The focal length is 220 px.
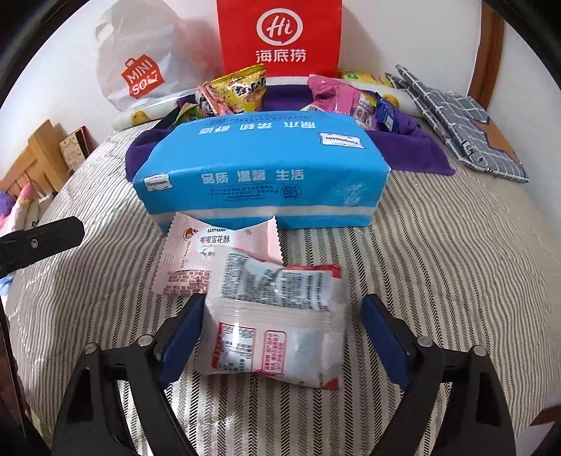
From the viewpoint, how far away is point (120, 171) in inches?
8.74

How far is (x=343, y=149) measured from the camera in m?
0.11

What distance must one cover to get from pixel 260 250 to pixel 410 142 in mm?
183

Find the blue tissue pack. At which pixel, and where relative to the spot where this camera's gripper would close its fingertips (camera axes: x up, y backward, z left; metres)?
[259,172], offset (0.071, 0.021, 0.014)

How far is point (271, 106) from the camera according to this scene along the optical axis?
0.30 meters

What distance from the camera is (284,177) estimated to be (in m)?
0.11

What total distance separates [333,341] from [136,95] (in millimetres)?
523

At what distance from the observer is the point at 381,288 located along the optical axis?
0.12 m

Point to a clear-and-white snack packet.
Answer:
(273, 329)

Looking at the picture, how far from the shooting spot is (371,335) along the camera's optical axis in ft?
0.30

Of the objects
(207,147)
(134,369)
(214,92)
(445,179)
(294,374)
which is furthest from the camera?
(214,92)

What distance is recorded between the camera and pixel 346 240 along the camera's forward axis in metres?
0.14

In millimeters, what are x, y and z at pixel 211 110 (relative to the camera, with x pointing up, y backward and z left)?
(172, -240, 99)

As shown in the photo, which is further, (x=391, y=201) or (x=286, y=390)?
(x=391, y=201)

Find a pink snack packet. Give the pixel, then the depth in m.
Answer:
[210,255], 0.115 m

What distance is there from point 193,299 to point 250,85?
23.4cm

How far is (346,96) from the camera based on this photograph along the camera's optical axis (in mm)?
188

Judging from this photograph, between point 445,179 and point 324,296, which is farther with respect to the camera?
point 445,179

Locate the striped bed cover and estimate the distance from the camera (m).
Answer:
(438,266), 0.128 m

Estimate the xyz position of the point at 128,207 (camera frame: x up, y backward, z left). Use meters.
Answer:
(0.032, -0.174, 0.157)

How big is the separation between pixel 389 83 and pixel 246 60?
1.062 ft
